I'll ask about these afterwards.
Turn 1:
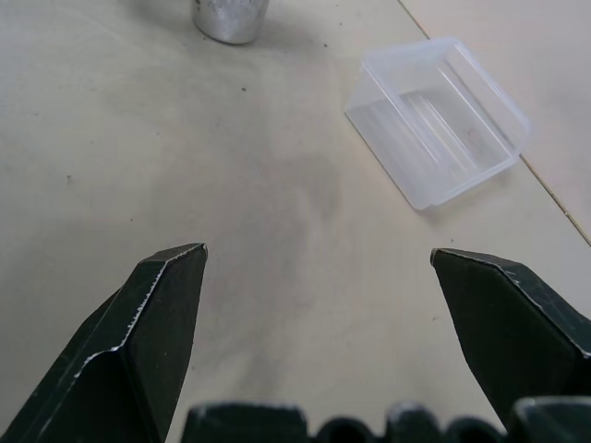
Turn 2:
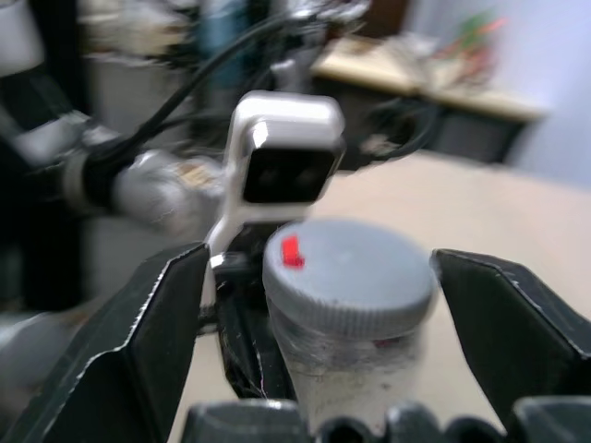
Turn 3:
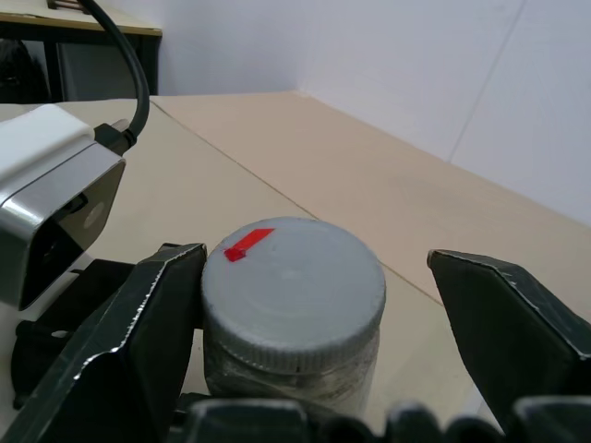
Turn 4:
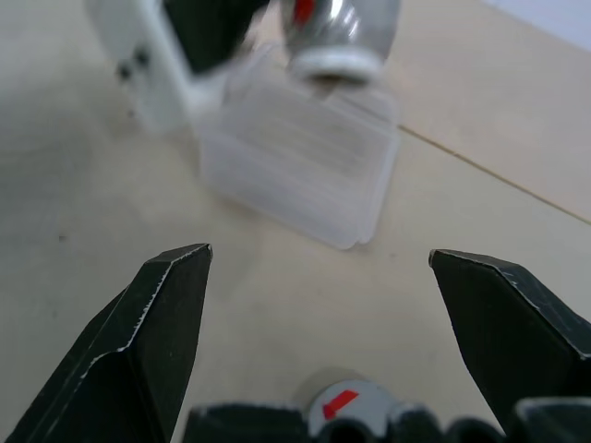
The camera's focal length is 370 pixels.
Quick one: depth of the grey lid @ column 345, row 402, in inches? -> Somewhere near 6.2 inches.
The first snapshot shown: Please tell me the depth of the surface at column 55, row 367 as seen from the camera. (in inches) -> About 2.2 inches from the camera.
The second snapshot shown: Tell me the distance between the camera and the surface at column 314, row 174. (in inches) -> Roughly 6.4 inches from the viewpoint.
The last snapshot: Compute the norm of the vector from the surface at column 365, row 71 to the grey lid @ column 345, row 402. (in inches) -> Straight line: 5.7 inches.
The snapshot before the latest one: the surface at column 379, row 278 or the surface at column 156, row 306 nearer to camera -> The surface at column 156, row 306 is nearer the lens.
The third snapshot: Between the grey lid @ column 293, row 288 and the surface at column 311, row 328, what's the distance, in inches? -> Approximately 0.4 inches.
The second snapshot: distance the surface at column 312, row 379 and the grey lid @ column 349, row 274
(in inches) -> That's roughly 1.2 inches.
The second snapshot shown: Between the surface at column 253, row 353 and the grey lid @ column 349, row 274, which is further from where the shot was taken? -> Probably the surface at column 253, row 353.
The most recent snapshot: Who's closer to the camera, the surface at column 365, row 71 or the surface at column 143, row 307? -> Closer: the surface at column 143, row 307
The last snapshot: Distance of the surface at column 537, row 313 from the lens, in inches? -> The surface at column 537, row 313 sits about 2.5 inches away.
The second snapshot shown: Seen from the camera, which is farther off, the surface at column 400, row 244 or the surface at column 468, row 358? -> The surface at column 400, row 244.
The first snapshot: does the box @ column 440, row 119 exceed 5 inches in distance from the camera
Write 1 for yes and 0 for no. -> 1
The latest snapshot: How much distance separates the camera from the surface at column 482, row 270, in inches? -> Somewhere near 3.1 inches.
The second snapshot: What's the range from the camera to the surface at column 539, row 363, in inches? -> About 2.5 inches from the camera.
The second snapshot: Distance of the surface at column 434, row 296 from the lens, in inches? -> Maybe 3.8 inches.
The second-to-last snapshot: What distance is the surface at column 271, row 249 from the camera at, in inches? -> Its depth is about 3.5 inches.
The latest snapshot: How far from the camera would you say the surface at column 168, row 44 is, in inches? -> About 4.5 inches from the camera.
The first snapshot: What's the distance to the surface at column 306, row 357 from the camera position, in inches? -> Looks like 6.8 inches.
